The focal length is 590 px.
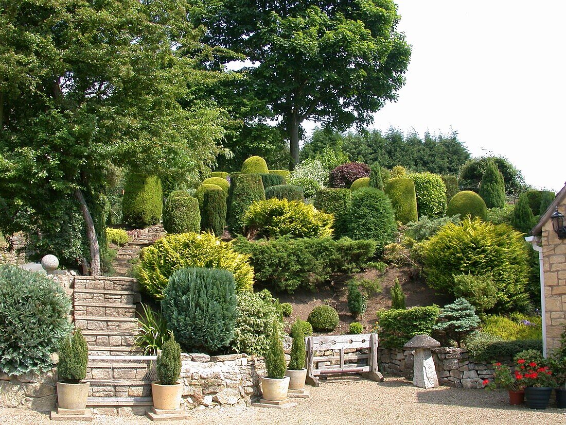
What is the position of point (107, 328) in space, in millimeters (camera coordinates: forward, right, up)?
(11453, -3377, -2232)

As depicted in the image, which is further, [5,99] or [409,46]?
[409,46]

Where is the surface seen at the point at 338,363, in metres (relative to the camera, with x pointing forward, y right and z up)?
(12.75, 1.20, -3.24)

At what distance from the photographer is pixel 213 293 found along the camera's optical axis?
10.7m

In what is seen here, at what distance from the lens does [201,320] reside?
1046 centimetres

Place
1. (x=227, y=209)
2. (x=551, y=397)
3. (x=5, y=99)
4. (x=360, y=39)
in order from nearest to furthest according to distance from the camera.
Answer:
(x=551, y=397) < (x=5, y=99) < (x=227, y=209) < (x=360, y=39)

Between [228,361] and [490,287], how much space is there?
6.72 meters

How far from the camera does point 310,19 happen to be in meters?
29.5

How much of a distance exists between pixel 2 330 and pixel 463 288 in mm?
9782

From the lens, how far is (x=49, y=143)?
13.5 metres

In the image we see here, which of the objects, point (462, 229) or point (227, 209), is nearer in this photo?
point (462, 229)

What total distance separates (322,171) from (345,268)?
12.9m

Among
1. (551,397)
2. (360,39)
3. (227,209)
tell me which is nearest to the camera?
(551,397)

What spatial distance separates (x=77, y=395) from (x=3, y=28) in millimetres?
8331

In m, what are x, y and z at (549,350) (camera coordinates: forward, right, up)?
(10.88, 4.87, -2.52)

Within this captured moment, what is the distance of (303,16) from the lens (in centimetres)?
3039

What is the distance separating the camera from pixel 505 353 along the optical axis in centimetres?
1166

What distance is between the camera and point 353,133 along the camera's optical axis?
43719 millimetres

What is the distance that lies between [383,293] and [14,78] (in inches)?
404

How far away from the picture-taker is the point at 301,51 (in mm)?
28594

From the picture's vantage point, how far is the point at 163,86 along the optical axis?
48.1 feet

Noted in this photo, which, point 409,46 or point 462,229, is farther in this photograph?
point 409,46

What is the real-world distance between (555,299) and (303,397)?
16.2 feet
